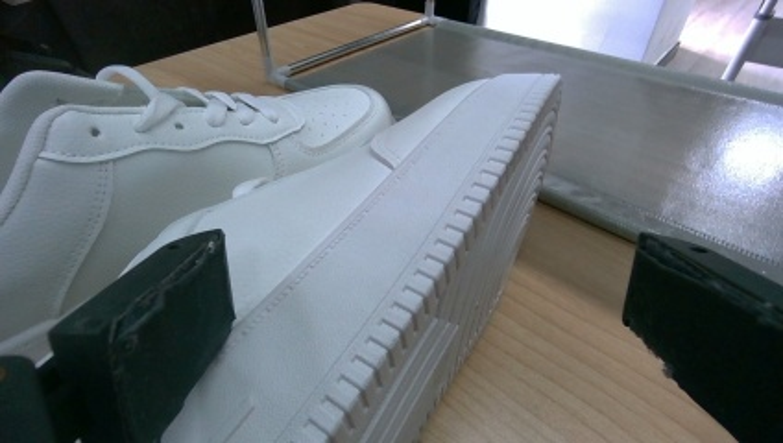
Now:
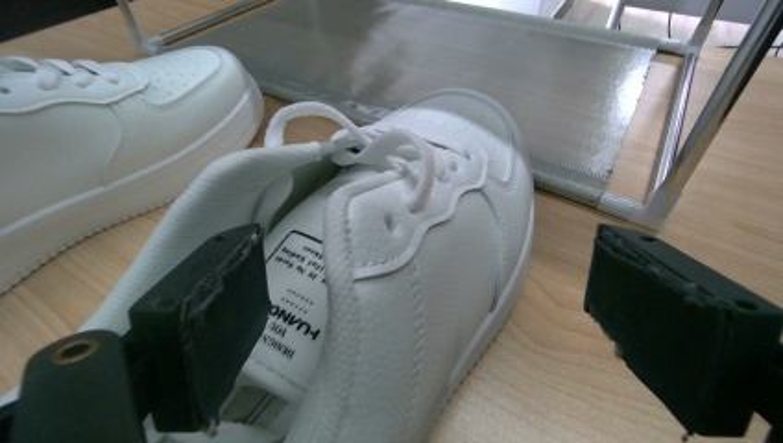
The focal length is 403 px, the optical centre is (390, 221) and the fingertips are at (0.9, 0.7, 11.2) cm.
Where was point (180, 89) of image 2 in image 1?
[332, 131]
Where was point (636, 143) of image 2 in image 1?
out of view
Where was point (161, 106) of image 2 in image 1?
[314, 148]
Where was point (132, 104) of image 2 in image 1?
[287, 145]
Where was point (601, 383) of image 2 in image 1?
out of view
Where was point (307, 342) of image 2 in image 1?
out of view
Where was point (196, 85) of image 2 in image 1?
[348, 128]
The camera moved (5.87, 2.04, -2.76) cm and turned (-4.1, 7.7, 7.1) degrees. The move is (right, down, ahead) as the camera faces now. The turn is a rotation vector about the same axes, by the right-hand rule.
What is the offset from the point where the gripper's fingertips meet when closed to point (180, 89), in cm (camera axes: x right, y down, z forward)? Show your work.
In image 1: (332, 131)
Lens distortion: small
Without the rotation = (332, 131) rotated by (4.1, -7.7, -7.1) degrees = (261, 109)
Disparity in x = 261 − 180 = 81 px
Pixels from centre = 261 − 390 = -129 px
Depth = (focal length × move right − pixels from centre × move ahead) ÷ disparity = (403 × 5.87 − (-129) × (-2.76)) ÷ 81 = (2365.61 − 356.04) ÷ 81 = 2009.57 ÷ 81 = 24.8 cm
Right of the camera ≈ -13.1 cm
Down from the camera ≈ -8.2 cm
From the fingertips = (right, down, depth) − fingertips = (-13.1, -8.2, 24.8) − (0.9, 0.7, 11.2) = (-14.0, -8.9, 13.6) cm
If I closed now, would that point be between the fingertips? no
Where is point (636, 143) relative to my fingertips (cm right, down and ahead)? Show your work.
In image 1: out of view, so can't triangulate
Depth by eye ≈ 28.6 cm
Right of the camera ≈ 17.6 cm
Down from the camera ≈ -5.6 cm
From the fingertips = (right, down, depth) − fingertips = (17.6, -5.6, 28.6) − (0.9, 0.7, 11.2) = (16.7, -6.3, 17.4) cm
If I closed now, would that point be between the fingertips? no
